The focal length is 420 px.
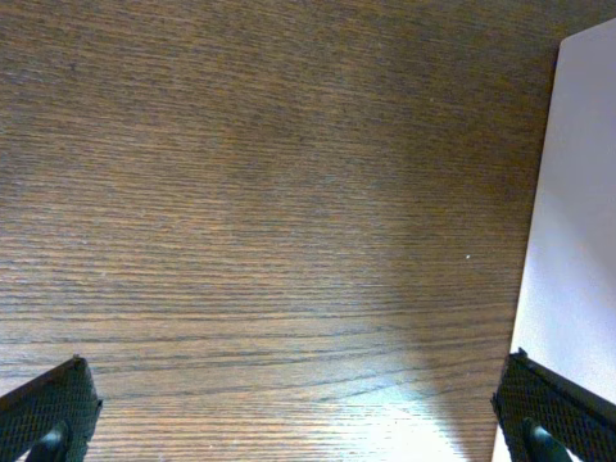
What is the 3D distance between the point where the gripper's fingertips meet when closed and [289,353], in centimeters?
6.2

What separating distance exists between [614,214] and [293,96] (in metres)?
0.110

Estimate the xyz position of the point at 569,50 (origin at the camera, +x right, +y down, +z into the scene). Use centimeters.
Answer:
(9.7, -6.7, 15.6)

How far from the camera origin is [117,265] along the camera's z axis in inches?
5.52

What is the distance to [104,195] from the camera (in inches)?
5.38

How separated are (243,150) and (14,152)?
72 mm

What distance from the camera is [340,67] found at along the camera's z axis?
147mm

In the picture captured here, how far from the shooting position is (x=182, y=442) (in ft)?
0.499

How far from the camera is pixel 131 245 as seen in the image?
0.460ft

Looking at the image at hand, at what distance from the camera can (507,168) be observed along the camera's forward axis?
0.541 feet

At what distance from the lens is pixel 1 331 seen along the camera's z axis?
135mm

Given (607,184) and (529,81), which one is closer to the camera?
(607,184)

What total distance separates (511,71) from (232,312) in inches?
5.48

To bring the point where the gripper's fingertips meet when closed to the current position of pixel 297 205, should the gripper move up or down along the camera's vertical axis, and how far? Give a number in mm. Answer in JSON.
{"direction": "up", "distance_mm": 43}

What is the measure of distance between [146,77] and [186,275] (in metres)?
0.067

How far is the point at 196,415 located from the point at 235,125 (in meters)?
0.106

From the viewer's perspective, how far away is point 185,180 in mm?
141

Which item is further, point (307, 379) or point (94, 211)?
point (307, 379)

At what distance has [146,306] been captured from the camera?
144 mm

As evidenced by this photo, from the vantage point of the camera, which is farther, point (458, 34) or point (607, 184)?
point (458, 34)

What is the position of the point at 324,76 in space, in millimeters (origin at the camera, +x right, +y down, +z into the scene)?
(6, -54, 146)

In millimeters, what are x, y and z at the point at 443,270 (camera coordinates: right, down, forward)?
(53, 15, 165)

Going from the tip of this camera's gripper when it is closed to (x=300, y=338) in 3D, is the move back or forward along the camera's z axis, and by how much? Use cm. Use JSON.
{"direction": "forward", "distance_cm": 6.1}

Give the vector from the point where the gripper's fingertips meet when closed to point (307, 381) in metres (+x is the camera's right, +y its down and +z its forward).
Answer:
(0.002, 0.024, 0.064)

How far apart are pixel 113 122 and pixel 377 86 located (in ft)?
0.301
